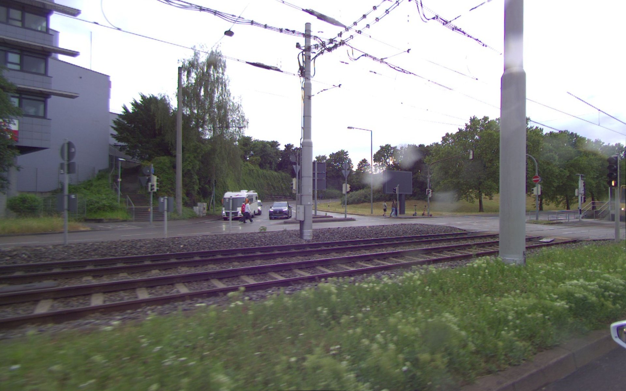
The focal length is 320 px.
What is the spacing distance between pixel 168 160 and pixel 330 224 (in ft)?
82.3

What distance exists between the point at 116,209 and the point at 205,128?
12.8 m

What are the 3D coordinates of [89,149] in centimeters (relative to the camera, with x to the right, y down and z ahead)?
(-2809, -585, 3997)

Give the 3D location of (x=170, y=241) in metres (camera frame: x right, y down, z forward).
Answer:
(-4.62, 1.35, 10.24)

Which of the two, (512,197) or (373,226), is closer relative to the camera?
(512,197)

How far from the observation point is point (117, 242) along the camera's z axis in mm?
9507

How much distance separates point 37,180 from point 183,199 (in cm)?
1782

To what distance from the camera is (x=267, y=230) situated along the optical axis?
12.8m

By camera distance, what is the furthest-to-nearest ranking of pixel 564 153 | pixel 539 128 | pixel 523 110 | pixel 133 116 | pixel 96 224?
1. pixel 539 128
2. pixel 564 153
3. pixel 133 116
4. pixel 96 224
5. pixel 523 110

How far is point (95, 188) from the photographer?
29.8 meters

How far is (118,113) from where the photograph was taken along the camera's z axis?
37.3 meters

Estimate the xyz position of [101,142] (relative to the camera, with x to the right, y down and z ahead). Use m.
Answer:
(-27.38, -6.79, 41.04)

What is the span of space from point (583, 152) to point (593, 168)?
548 cm

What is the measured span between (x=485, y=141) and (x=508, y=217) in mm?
51038

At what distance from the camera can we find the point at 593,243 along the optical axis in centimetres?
798

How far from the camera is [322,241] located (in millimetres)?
12178

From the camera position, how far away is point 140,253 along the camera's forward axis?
8.87 meters

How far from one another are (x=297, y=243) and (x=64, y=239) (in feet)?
23.0

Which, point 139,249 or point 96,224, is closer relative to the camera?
point 139,249

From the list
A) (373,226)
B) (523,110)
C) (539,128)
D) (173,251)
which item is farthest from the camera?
(539,128)

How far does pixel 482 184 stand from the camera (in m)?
51.1

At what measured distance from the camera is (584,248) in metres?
6.97
